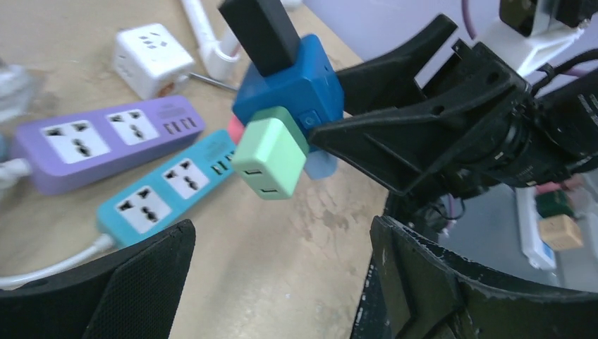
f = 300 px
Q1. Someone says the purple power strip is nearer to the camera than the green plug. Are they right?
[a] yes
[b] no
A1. [b]

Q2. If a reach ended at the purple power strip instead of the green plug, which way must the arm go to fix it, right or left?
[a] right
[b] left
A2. [a]

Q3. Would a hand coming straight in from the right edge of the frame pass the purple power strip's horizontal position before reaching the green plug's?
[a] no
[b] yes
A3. [a]

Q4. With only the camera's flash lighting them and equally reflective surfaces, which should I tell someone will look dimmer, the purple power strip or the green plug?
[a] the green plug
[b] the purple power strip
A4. [b]

